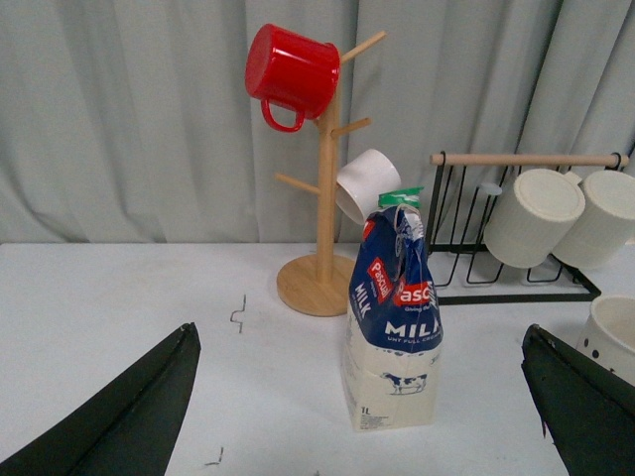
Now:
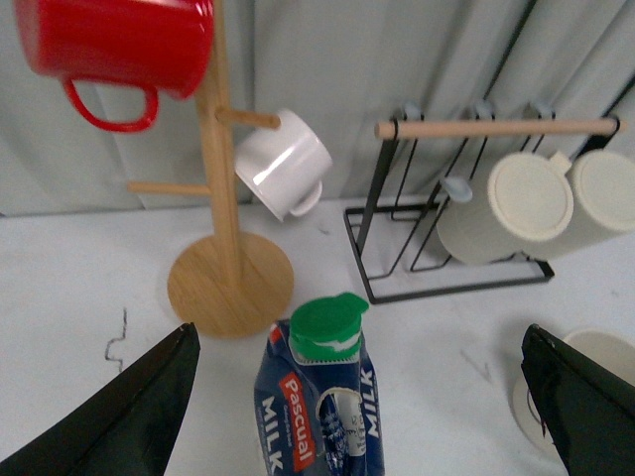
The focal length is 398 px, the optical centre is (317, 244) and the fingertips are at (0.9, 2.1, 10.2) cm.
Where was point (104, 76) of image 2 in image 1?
[282, 99]
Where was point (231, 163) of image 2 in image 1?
[335, 172]
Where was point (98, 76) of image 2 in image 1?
[280, 99]
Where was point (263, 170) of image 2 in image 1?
[355, 181]
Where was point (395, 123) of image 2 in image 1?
[443, 154]
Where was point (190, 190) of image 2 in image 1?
[308, 188]
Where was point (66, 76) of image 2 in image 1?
[266, 96]
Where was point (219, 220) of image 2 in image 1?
[322, 215]
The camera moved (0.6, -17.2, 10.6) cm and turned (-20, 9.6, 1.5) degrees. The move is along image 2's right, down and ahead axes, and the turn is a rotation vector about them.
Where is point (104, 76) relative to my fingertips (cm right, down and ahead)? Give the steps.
Match in image 1: (282, 99)
Lens distortion: small
With the camera's turn undone = (282, 99) rotated by (20, -9.6, -1.5) degrees = (189, -98)
Shift in y = -98 - 76 = -174 px
Pixels from centre = -98 - 244 = -342 px
Depth = (focal length × move down - pixels from centre × move ahead) / shift = (398 × (-17.2) - (-342) × 10.6) / (-174) = (-6845.6 - (-3625.2)) / (-174) = -3220.4 / (-174) = 18.5 cm
Right of the camera ≈ -10.1 cm
Down from the camera ≈ -7.9 cm
From the fingertips = (right, down, depth) - fingertips = (-10.1, -7.9, 18.5) - (0.9, 2.1, 10.2) = (-11.0, -10.0, 8.3) cm
Between the fingers? no
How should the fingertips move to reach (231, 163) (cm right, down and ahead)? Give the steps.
Match in image 1: (335, 172)
Lens distortion: small
With the camera's turn undone = (335, 172) rotated by (20, -9.6, -1.5) degrees = (261, 11)
Shift in y = 11 - 163 = -152 px
Pixels from centre = 11 - 244 = -233 px
Depth = (focal length × move down - pixels from centre × move ahead) / shift = (398 × (-17.2) - (-233) × 10.6) / (-152) = (-6845.6 - (-2469.8)) / (-152) = -4375.8 / (-152) = 28.8 cm
Right of the camera = (x - centre x) × depth / focal length = (231 - 317) × 28.8 / 398 = -6.2 cm
Down from the camera = (y - centre y) × depth / focal length = (163 - 244) × 28.8 / 398 = -5.9 cm
From the fingertips = (right, down, depth) - fingertips = (-6.2, -5.9, 28.8) - (0.9, 2.1, 10.2) = (-7.1, -8.0, 18.6) cm
Between the fingers? no
